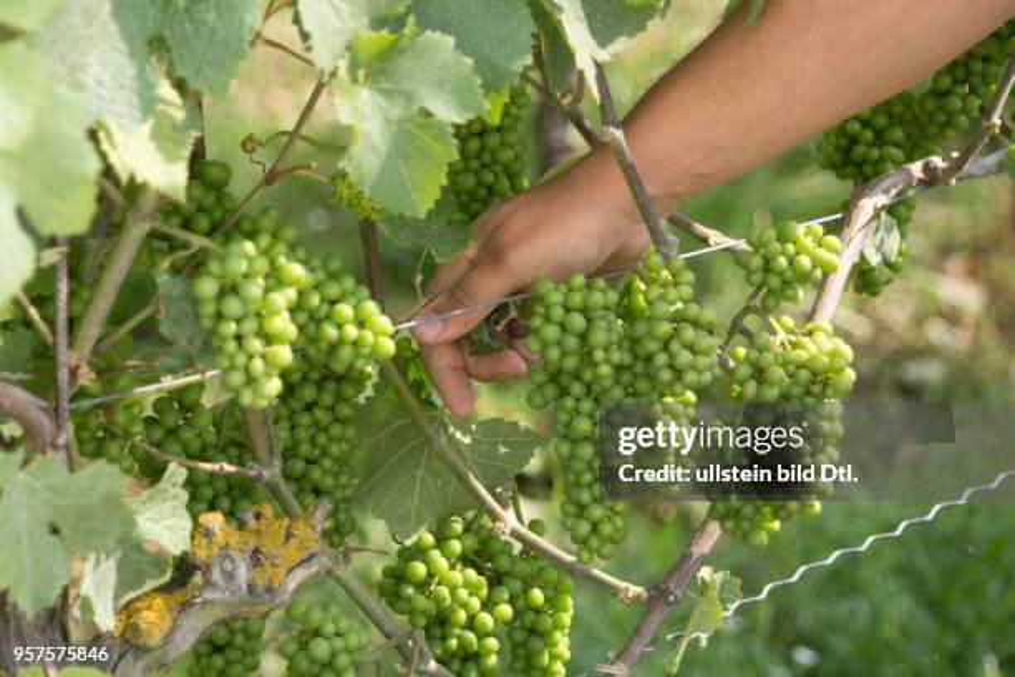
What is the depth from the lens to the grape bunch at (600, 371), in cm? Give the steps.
Opposite edges: (600, 277), (600, 558)
Physical span parallel to the image plane: about 14.3 cm
Apparent span = 558 - 277 = 281 px
Focal length: about 2310 px
Distance from the camera = focal length * physical span / apparent span = 2310 * 14.3 / 281 = 117.6 cm
